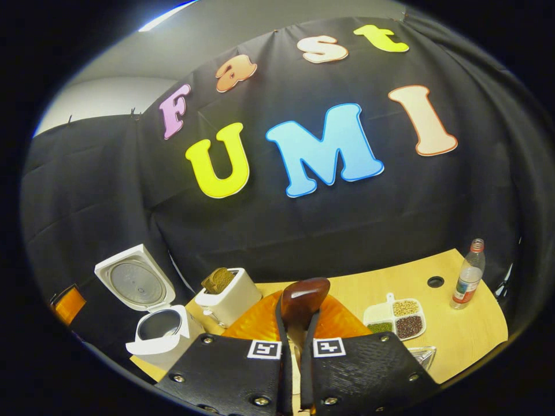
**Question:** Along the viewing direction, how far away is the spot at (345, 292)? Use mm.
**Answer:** 570 millimetres or so.

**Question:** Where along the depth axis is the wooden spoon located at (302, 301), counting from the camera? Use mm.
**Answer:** Depth: 91 millimetres.

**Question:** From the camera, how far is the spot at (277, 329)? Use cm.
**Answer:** The spot at (277, 329) sits about 8.2 centimetres away.

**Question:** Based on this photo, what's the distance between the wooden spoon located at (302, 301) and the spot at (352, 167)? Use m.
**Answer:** That's roughly 0.614 metres.

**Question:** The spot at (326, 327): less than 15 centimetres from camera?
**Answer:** Yes

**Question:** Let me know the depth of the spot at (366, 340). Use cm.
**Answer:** 5.8 centimetres, roughly.

